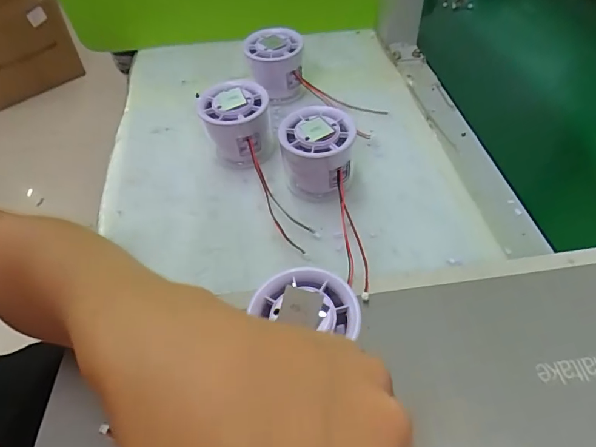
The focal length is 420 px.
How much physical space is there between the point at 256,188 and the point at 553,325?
230mm

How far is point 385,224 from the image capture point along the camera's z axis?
31.4 cm

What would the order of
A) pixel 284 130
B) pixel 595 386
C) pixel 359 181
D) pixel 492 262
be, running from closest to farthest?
pixel 595 386, pixel 492 262, pixel 284 130, pixel 359 181

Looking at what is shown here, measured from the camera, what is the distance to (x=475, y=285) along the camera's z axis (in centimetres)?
27.1

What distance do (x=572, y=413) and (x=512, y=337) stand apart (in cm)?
4.6

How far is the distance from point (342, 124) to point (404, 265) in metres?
0.115

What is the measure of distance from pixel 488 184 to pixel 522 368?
0.525 feet

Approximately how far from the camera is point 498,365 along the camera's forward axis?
0.784ft

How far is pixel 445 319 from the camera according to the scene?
0.258m

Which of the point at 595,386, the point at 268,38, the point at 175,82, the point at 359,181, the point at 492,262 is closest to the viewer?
the point at 595,386

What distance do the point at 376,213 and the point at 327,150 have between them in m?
0.066

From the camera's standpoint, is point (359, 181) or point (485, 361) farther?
point (359, 181)

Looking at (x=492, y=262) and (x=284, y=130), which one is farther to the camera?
(x=284, y=130)

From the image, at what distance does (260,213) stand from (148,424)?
218mm

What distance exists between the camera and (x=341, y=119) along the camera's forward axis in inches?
12.34

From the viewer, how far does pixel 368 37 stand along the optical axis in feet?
1.608

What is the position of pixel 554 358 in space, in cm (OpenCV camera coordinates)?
(14.8, 7.8, 23.7)

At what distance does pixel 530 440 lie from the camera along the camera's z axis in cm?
21.4

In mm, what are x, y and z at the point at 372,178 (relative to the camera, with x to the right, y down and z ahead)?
(64, -39, 351)

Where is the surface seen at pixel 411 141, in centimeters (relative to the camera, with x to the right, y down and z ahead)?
(10.4, -7.6, 37.3)

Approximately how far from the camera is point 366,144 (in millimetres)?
373

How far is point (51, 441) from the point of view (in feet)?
0.783
